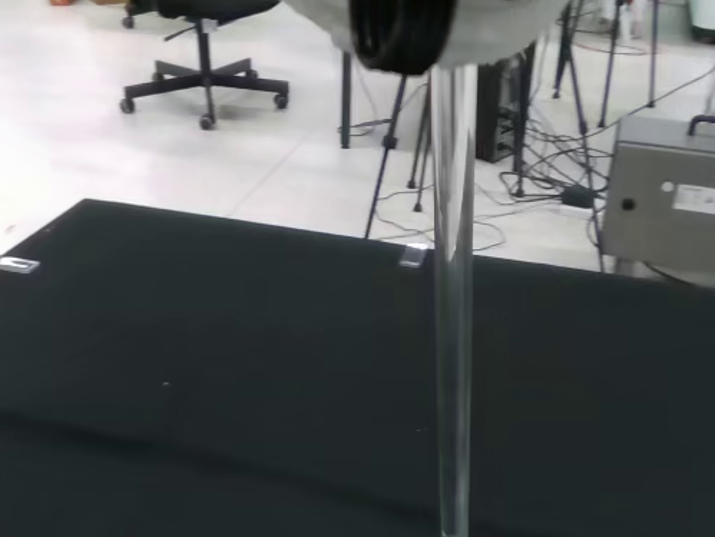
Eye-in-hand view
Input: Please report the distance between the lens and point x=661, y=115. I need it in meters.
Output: 3.473 m
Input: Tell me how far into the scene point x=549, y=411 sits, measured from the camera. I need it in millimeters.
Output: 591 mm
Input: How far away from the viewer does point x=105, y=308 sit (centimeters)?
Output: 69.2 cm
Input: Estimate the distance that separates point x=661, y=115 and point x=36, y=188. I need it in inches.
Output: 91.6 in
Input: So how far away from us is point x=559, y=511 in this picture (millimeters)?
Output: 507 mm
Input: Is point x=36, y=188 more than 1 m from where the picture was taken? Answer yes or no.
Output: Yes
